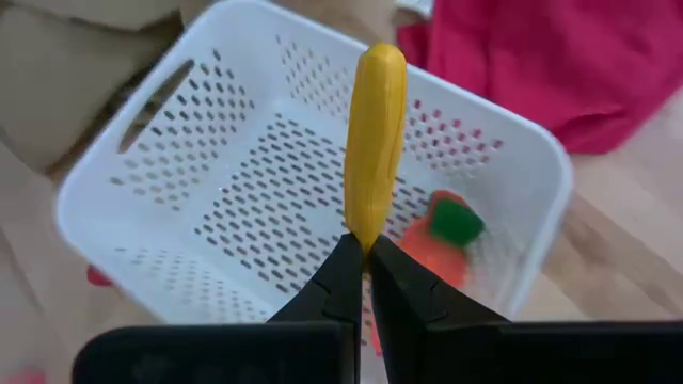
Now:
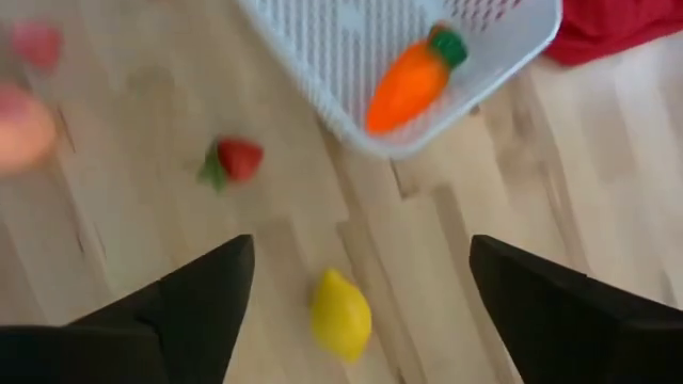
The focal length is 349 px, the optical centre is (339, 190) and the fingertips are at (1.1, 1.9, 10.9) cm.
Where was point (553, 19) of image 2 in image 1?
[554, 155]
